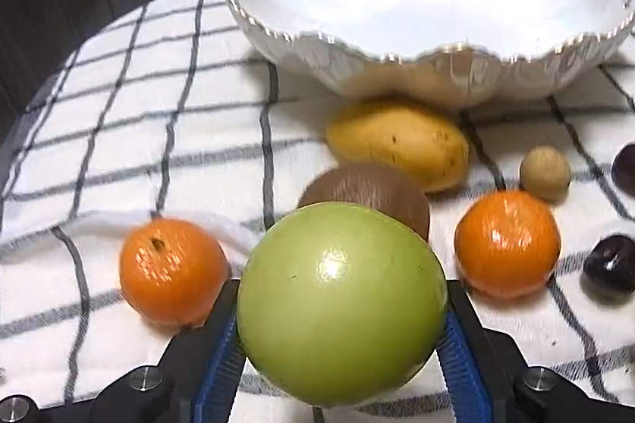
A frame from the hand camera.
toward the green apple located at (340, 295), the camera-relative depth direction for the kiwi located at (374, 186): closer
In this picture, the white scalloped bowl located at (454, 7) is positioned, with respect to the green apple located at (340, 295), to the right.
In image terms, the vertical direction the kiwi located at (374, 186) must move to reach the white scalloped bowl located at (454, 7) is up.
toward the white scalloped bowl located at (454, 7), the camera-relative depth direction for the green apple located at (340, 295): farther
